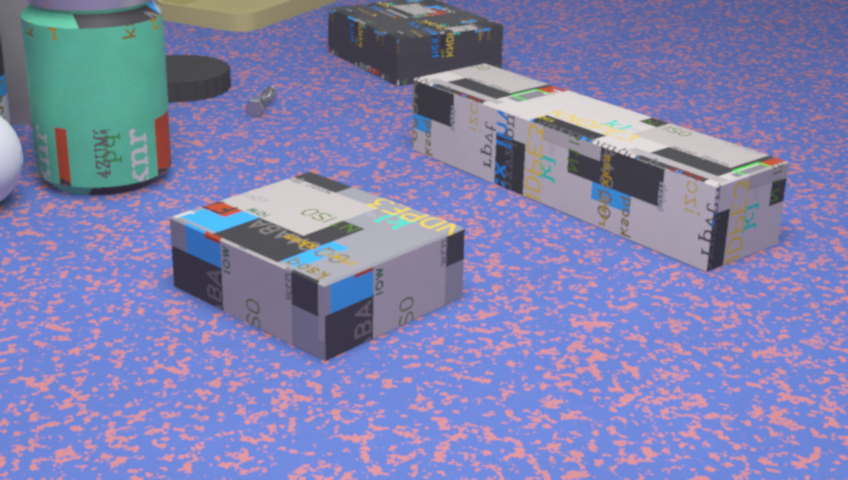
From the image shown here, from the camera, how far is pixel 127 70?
54.3 centimetres

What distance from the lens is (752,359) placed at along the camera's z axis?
0.436 m

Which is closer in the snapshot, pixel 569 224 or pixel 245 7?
pixel 569 224

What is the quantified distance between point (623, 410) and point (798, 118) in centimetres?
33.9

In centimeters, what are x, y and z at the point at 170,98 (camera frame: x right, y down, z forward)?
(-13.7, -7.7, 69.1)

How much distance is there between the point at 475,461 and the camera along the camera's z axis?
1.229 feet

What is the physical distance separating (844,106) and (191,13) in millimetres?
420

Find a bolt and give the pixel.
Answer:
[260, 103]

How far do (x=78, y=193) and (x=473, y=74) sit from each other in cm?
19.5

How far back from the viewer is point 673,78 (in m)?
0.756

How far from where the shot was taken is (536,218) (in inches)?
21.64

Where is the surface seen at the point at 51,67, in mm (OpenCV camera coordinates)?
(-157, -73, 538)

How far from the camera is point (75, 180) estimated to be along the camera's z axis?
556 mm

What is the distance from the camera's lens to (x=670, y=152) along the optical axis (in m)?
0.520

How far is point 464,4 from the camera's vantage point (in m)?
0.926

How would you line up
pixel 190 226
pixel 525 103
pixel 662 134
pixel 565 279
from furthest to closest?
pixel 525 103, pixel 662 134, pixel 565 279, pixel 190 226

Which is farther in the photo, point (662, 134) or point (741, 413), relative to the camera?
point (662, 134)

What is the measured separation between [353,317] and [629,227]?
0.147 meters
